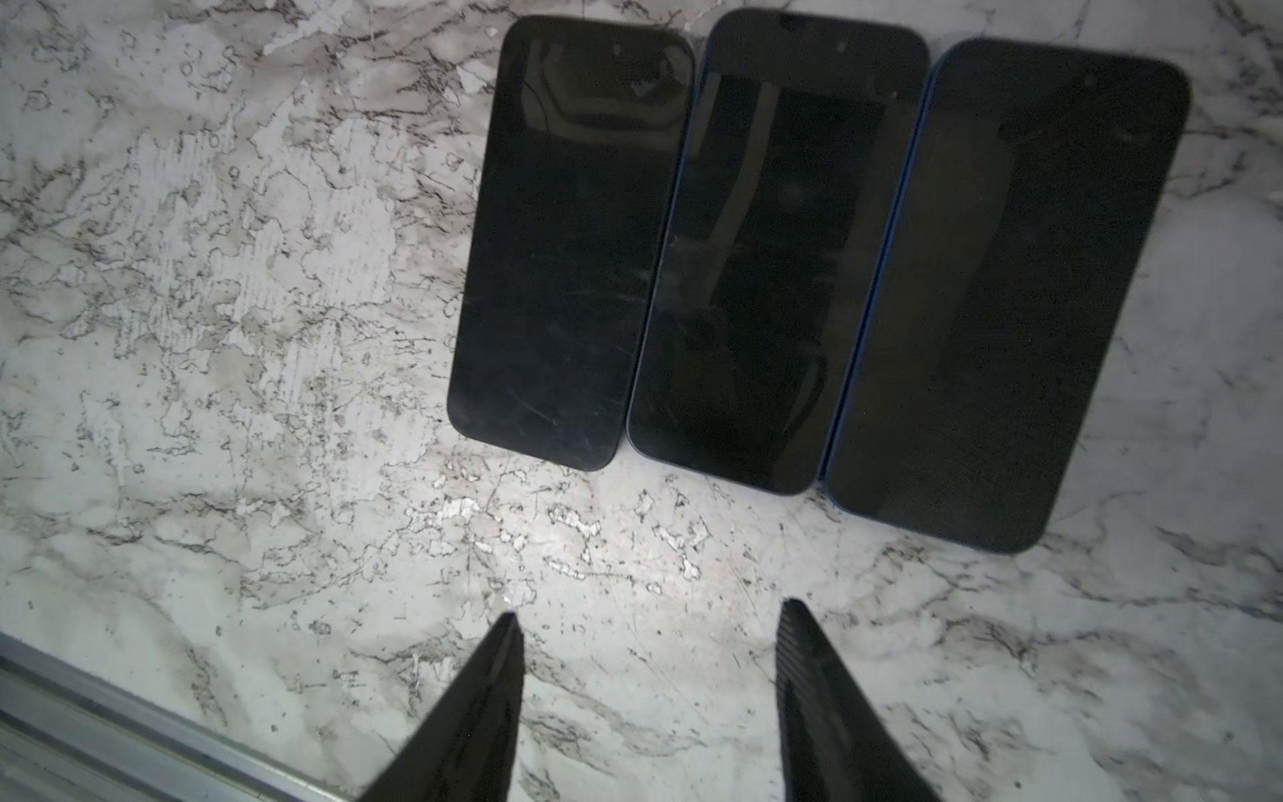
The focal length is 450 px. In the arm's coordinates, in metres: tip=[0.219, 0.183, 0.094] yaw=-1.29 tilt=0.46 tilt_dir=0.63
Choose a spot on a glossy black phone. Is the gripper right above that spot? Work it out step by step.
Glossy black phone: pixel (1049, 135)
Going straight down, the gripper lands at: (654, 514)
Offset right in the picture ≈ 0.122 m
Offset up in the picture ≈ 0.120 m
Picture right, in the arm's axes = (cos(yaw), sin(yaw)) = (cos(-1.29), sin(-1.29)) = (0.277, -0.961)
Picture up, in the arm's axes = (-sin(yaw), cos(yaw)) = (0.961, 0.277)
Move = offset right × picture right + offset up × picture up = 0.122 × (0.277, -0.961) + 0.120 × (0.961, 0.277) = (0.149, -0.084) m
New position = tip + move = (0.219, 0.183) + (0.149, -0.084) = (0.368, 0.099) m
Length of the move = √(0.149² + (-0.084)²) = 0.171 m
Lined up (within 0.02 m)? 0.171 ≥ 0.02, so no
